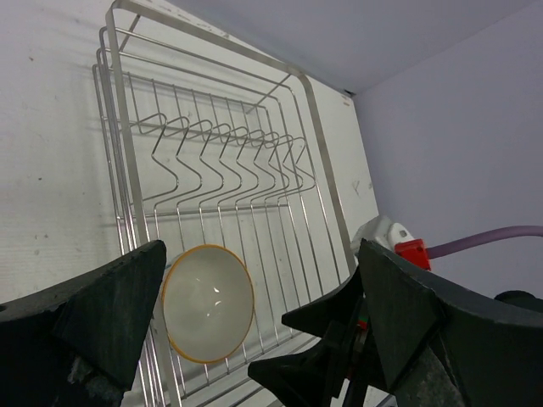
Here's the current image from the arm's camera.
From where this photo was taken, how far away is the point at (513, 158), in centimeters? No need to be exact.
69 centimeters
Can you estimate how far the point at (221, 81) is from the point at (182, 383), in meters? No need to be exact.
0.42 meters
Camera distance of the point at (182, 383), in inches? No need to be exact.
14 inches
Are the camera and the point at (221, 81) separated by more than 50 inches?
No
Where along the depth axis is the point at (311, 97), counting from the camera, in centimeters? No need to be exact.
51 centimeters
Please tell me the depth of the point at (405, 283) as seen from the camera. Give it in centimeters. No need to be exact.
10 centimeters
